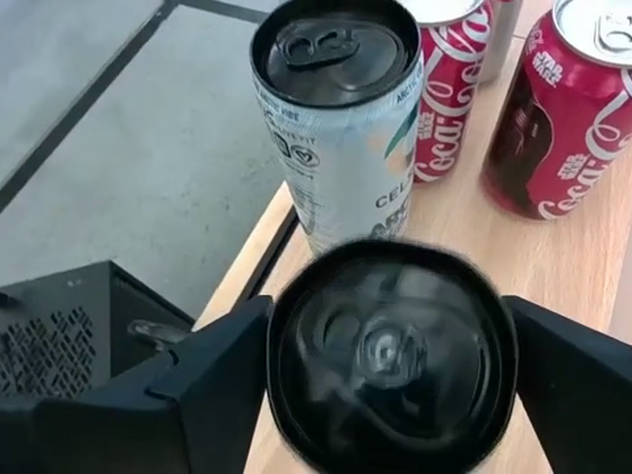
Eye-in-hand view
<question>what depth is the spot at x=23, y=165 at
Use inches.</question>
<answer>I'd say 60.6in.</answer>
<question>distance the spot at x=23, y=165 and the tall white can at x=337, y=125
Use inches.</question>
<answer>Roughly 68.8in in a straight line.</answer>
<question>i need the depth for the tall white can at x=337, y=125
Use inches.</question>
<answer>I'd estimate 5.2in.</answer>
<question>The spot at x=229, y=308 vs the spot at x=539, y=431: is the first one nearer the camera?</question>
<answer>No.</answer>
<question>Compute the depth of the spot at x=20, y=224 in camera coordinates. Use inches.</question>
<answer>The spot at x=20, y=224 sits about 56.5in away.</answer>
